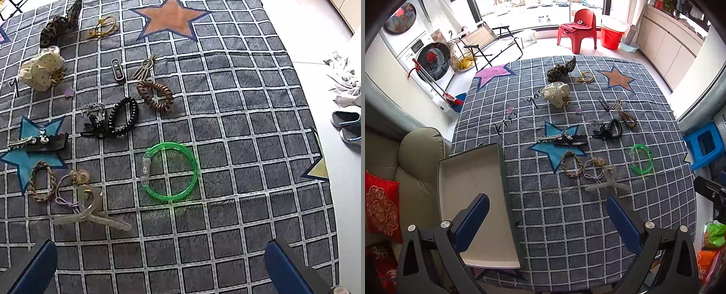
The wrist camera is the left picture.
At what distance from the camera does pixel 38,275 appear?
Depth: 8.2cm.
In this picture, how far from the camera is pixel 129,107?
Its depth is about 35.9cm.
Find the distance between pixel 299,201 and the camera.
I'd estimate 30.9cm.
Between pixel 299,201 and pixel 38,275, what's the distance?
They're about 32.2cm apart.
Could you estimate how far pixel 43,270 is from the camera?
I'd estimate 8.7cm.
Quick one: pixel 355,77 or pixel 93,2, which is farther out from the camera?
Pixel 355,77 is further away.
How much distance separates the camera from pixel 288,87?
Around 37.4cm.
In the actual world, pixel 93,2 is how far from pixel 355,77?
I'd say 126.9cm.
